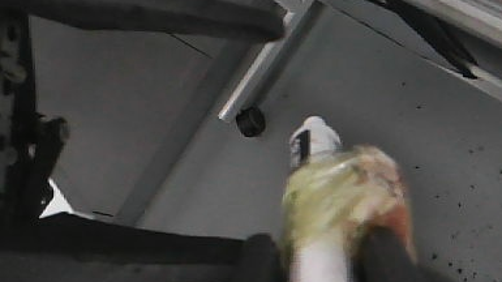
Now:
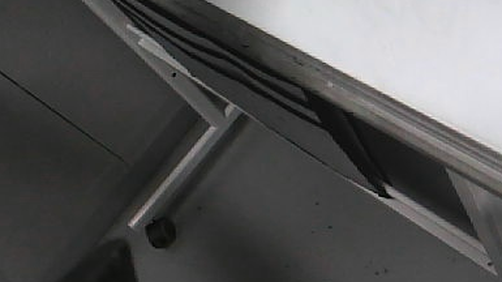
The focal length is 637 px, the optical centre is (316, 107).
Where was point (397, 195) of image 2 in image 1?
[483, 75]
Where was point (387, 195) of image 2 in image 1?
[473, 75]
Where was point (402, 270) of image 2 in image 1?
[498, 147]
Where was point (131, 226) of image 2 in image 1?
[221, 117]
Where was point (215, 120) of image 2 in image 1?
[292, 6]
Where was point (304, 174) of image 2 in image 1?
[388, 54]
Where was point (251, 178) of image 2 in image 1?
[334, 62]
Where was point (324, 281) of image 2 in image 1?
[415, 162]
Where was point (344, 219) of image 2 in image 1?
[434, 98]
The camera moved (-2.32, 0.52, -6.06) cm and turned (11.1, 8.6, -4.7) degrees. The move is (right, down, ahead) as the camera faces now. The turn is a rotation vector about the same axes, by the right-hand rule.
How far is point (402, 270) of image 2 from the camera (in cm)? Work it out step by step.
In image 1: (498, 147)
Lens distortion: small
With the camera's turn undone = (498, 147) rotated by (-11.1, -8.6, 4.7) degrees = (393, 282)
Parallax in y = 282 - 270 = 12 px
Pixels from centre = 282 - 107 = 175 px
Depth = (focal length * move down - pixels from centre * move ahead) / parallax = (637 * 0.52 - 175 * (-6.06)) / 12 = (331.24 - (-1060.5)) / 12 = 1391.74 / 12 = 116.0 cm
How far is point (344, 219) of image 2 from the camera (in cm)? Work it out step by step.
In image 1: (434, 98)
Lens distortion: small
With the camera's turn undone = (434, 98) rotated by (-11.1, -8.6, 4.7) degrees = (333, 228)
Parallax in x = 333 - 344 = -11 px
Pixels from centre = 333 - 316 = 17 px
Depth = (focal length * move right - pixels from centre * move ahead) / parallax = (637 * (-2.32) - 17 * (-6.06)) / (-11) = (-1477.84 - (-103.02)) / (-11) = -1374.82 / (-11) = 125.0 cm
